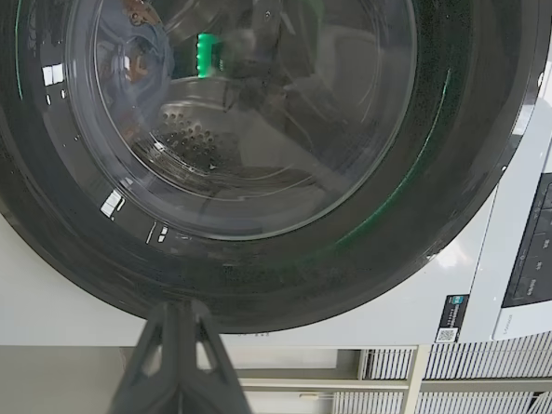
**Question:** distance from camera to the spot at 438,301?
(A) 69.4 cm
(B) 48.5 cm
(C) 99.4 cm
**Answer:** (B)

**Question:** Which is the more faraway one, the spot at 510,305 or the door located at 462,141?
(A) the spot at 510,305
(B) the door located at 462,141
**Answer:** (A)

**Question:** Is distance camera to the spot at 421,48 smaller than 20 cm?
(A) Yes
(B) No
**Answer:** (B)

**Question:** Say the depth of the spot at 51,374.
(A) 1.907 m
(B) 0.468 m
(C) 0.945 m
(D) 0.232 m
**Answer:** (C)

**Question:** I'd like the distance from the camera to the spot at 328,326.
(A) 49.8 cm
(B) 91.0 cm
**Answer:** (A)

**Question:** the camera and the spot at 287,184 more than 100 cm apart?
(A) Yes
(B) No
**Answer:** (B)

